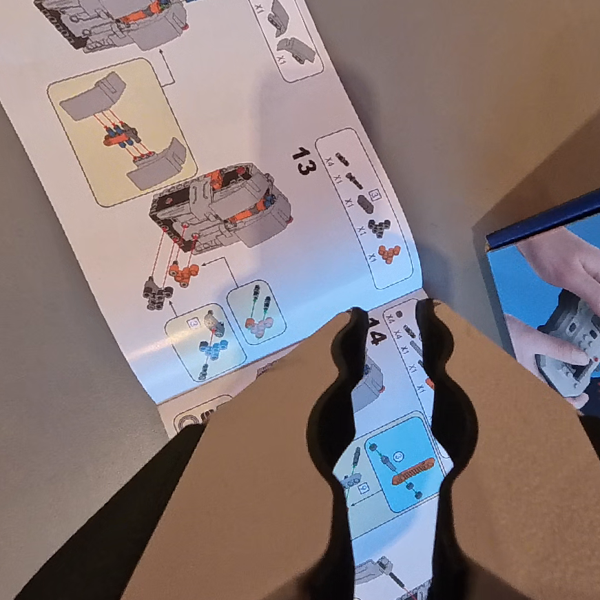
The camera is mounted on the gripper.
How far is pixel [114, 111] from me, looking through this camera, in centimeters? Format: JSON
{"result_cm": 24.8}

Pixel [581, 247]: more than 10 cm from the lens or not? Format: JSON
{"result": true}

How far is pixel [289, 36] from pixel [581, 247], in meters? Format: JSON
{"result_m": 0.152}

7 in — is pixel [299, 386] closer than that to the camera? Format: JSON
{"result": true}

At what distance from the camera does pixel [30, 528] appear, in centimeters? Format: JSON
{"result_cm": 23.5}

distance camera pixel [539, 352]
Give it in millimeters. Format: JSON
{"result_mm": 215}

